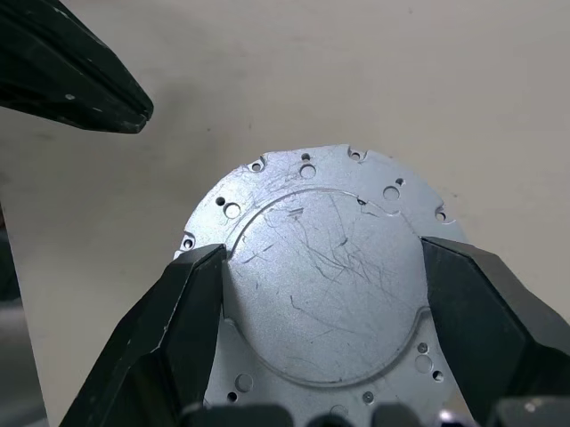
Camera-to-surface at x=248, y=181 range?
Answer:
4.2 inches.
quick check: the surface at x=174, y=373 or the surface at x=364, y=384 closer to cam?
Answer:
The surface at x=174, y=373.
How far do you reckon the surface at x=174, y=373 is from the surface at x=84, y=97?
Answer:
3.1 inches.
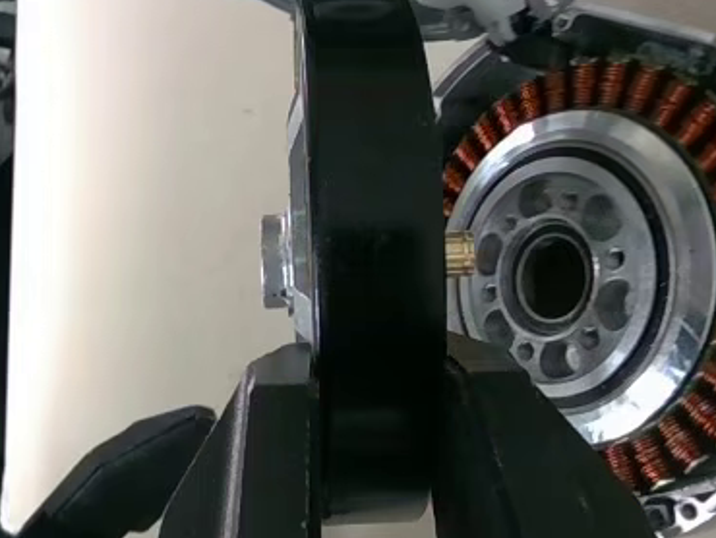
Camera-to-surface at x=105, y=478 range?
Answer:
7.3 inches.
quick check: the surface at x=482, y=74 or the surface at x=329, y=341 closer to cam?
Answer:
The surface at x=329, y=341.
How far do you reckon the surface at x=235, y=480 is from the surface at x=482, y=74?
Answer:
4.3 inches.
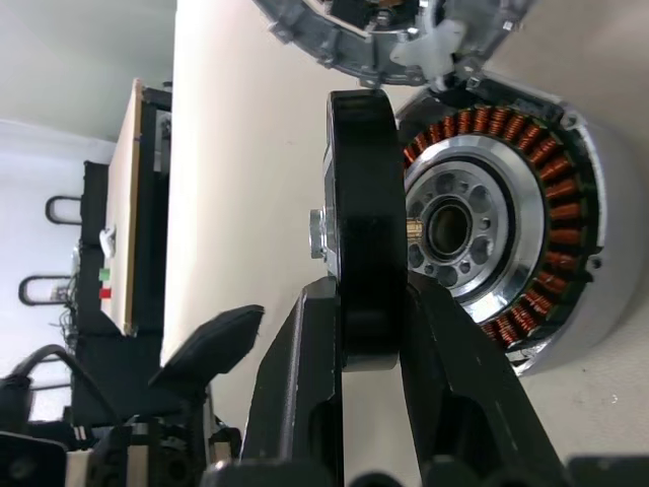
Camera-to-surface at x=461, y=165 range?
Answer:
4.8 inches.
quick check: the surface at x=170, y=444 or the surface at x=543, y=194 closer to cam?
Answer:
The surface at x=543, y=194.
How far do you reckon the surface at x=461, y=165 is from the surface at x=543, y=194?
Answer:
1.1 inches.
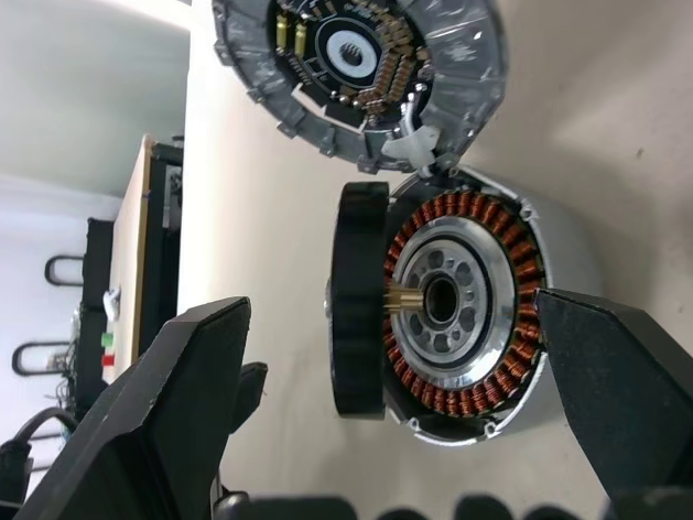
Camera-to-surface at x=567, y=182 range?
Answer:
5.4 inches.
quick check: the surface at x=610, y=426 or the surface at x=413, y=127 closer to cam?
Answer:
The surface at x=610, y=426.
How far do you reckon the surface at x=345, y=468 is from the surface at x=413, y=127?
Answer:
6.9 inches.
